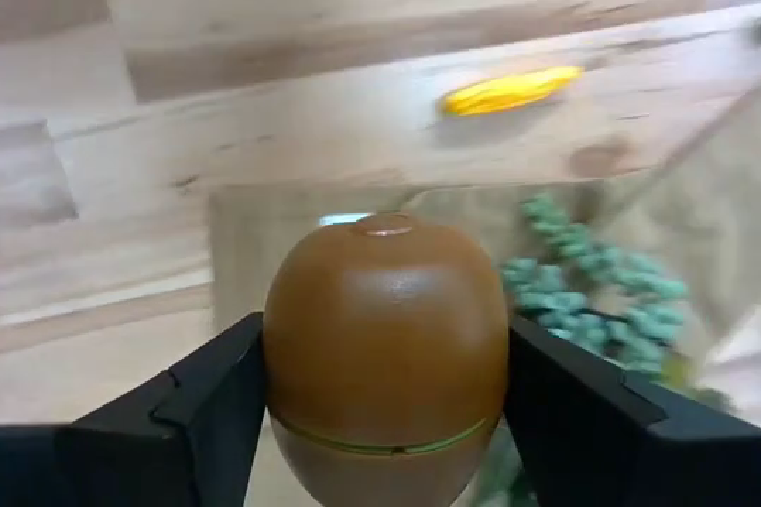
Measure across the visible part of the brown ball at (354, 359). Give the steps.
True size: about 4.8 cm
Endpoints: (264, 359), (507, 359)
Size in pixels = 507 - 264 = 243 px
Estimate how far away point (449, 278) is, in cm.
8.4
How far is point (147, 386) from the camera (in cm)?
6.8
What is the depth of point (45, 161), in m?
0.206
